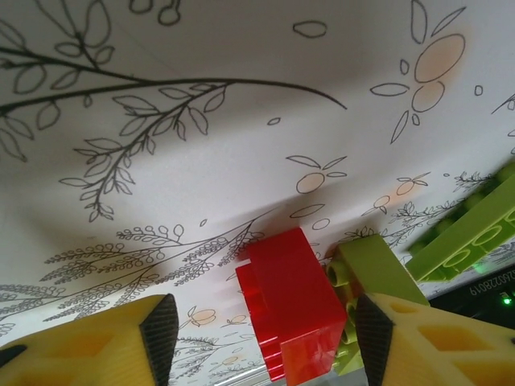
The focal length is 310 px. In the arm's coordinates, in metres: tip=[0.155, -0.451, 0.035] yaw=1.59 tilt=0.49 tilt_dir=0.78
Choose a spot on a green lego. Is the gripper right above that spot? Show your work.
Green lego: pixel (366, 269)
Going straight down, the gripper lands at: (266, 308)
Error right in the image ≈ 0.041 m
Error up in the image ≈ -0.011 m (as if seen from straight overhead; perspective puts the point's pixel above the landing spot)
Image right, in the arm's axes = (cos(yaw), sin(yaw)) = (cos(1.59), sin(1.59)) = (-0.019, 1.000)
Image up, in the arm's axes = (-sin(yaw), cos(yaw)) = (-1.000, -0.019)
Move = error right · image right + error up · image up = 0.041 · (-0.019, 1.000) + (-0.011) · (-1.000, -0.019) = (0.010, 0.041) m
Goal = tip + move = (0.155, -0.451) + (0.010, 0.041) = (0.165, -0.410) m
Distance to move = √(0.010² + 0.041²) = 0.042 m
Lined up (within 0.02 m)? 0.042 ≥ 0.02, so no
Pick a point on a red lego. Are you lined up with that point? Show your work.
Red lego: pixel (294, 310)
Going straight down, the gripper lands at: (266, 308)
Error right in the image ≈ 0.005 m
Error up in the image ≈ 0.009 m
Image right, in the arm's axes = (cos(yaw), sin(yaw)) = (cos(1.59), sin(1.59)) = (-0.019, 1.000)
Image up, in the arm's axes = (-sin(yaw), cos(yaw)) = (-1.000, -0.019)
Move = error right · image right + error up · image up = 0.005 · (-0.019, 1.000) + 0.009 · (-1.000, -0.019) = (-0.009, 0.005) m
Goal = tip + move = (0.155, -0.451) + (-0.009, 0.005) = (0.146, -0.446) m
Distance to move = √((-0.009)² + 0.005²) = 0.010 m
Lined up (within 0.02 m)? 0.010 < 0.02, so yes
